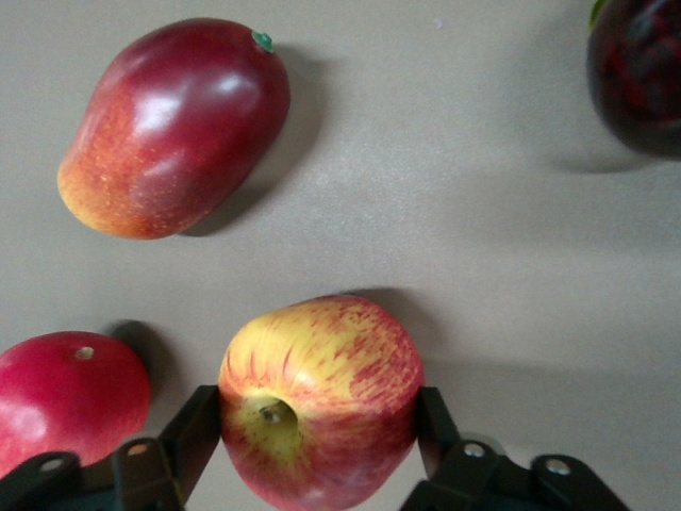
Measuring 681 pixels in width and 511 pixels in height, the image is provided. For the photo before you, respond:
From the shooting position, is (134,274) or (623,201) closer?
(623,201)

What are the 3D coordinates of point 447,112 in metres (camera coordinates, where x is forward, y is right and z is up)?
(0.159, 0.040, 0.057)

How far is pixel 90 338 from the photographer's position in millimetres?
209

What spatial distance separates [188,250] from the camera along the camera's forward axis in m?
0.215

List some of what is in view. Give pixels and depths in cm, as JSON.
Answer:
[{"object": "apple", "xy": [319, 409], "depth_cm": 12.4}]

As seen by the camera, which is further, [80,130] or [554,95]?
[80,130]

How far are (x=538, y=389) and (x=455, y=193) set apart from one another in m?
0.084

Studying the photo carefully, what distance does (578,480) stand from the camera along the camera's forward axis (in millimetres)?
97

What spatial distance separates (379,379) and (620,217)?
0.333ft

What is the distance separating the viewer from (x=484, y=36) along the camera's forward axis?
0.150m

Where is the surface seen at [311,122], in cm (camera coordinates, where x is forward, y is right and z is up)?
(18.0, -1.4, 6.0)

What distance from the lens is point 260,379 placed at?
131 mm

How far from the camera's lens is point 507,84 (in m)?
0.150

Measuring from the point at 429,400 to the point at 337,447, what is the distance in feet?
0.115

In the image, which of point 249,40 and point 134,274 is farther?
point 134,274

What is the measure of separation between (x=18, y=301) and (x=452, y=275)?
28.4cm

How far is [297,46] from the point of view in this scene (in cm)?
17.7

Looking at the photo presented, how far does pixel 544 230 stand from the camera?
6.00 inches
